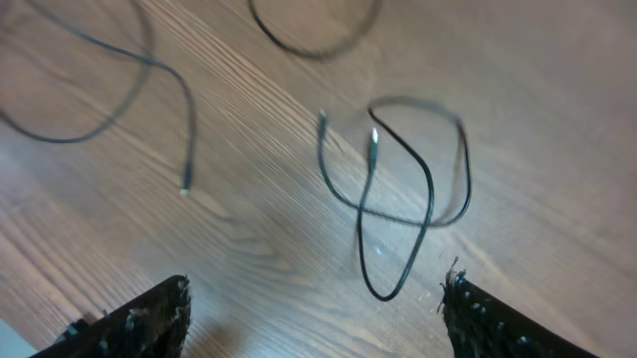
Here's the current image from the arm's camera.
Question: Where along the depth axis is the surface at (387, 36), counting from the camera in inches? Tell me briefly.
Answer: Estimated at 16.6in.

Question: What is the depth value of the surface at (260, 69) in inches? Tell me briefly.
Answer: About 16.3in.

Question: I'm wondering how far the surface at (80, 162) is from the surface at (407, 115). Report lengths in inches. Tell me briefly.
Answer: They're about 16.3in apart.

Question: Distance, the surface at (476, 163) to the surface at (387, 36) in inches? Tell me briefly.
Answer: They're about 7.9in apart.

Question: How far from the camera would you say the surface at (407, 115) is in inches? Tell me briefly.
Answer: Estimated at 16.2in.

